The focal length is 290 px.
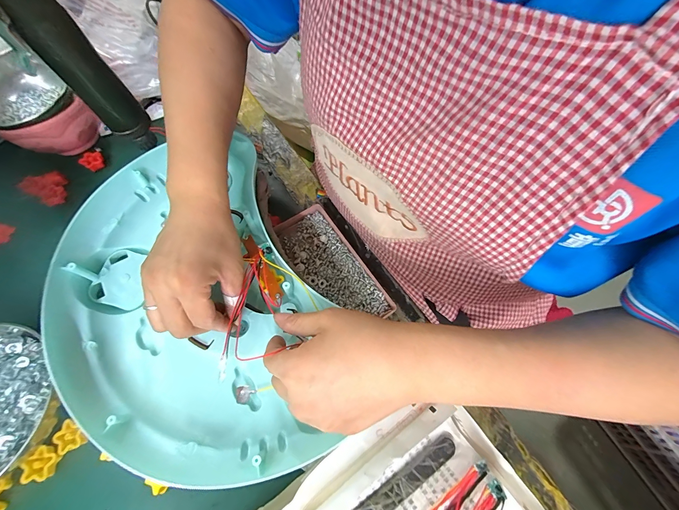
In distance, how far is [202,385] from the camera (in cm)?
25.4

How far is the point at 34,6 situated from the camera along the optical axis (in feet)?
0.693

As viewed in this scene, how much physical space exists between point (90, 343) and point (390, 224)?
0.905 feet

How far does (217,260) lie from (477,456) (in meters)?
0.281

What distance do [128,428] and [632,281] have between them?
1.190 feet

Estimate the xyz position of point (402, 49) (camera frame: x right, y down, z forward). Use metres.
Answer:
(0.031, -0.102, 0.145)

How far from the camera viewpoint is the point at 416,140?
157 mm

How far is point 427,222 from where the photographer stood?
0.615 ft

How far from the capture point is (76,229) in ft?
0.909

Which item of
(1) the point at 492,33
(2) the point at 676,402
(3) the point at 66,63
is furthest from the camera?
(3) the point at 66,63

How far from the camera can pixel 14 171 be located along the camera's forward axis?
38.3 cm

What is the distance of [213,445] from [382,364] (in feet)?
0.503

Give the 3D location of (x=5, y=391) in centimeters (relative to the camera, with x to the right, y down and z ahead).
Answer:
(-28.2, 11.6, 24.7)

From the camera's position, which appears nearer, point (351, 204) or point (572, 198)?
point (572, 198)

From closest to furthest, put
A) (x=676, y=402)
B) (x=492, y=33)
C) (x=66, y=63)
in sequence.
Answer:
(x=492, y=33)
(x=676, y=402)
(x=66, y=63)

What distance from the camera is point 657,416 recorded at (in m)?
0.164

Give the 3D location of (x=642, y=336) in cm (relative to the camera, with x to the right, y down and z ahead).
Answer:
(17.6, 4.7, 16.9)

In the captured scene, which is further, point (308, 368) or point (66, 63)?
point (66, 63)

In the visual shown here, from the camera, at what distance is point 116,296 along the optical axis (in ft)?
0.923

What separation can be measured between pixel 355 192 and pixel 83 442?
324 millimetres

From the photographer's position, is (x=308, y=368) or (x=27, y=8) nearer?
(x=308, y=368)

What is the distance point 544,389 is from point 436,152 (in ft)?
0.488

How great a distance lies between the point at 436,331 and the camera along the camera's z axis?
0.183 meters
